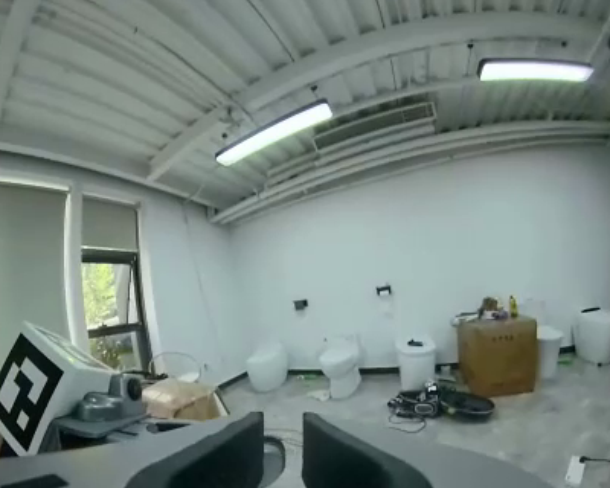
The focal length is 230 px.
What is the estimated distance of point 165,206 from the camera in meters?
2.743

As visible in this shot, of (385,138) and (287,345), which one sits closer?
(385,138)

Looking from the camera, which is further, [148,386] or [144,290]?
[144,290]

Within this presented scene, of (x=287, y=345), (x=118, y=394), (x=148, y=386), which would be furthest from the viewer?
(x=287, y=345)

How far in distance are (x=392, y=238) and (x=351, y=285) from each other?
766 millimetres

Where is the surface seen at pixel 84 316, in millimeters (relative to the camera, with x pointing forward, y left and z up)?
(1505, 2023, -546)

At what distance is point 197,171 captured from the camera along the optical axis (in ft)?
9.031

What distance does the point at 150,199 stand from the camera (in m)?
2.556

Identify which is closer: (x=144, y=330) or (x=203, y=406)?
(x=203, y=406)

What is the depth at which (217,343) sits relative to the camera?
110.18 inches

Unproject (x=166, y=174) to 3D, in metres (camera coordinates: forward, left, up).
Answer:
(2.521, 1.609, 0.896)

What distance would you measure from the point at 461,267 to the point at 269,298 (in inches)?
99.67

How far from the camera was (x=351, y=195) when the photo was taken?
3.050 m

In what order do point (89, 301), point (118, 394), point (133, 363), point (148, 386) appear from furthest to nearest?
1. point (133, 363)
2. point (89, 301)
3. point (148, 386)
4. point (118, 394)

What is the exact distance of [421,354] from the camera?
5.868 feet

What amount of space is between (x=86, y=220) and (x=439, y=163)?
3996 millimetres

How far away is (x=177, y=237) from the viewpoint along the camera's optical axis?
9.162 ft

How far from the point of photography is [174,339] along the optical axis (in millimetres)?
2271

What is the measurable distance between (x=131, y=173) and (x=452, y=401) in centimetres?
365.6

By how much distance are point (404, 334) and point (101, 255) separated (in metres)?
3.557

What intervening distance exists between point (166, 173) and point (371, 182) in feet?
8.185

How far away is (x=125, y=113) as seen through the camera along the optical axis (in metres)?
1.621

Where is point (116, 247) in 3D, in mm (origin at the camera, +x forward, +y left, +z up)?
(2115, 2065, 62)
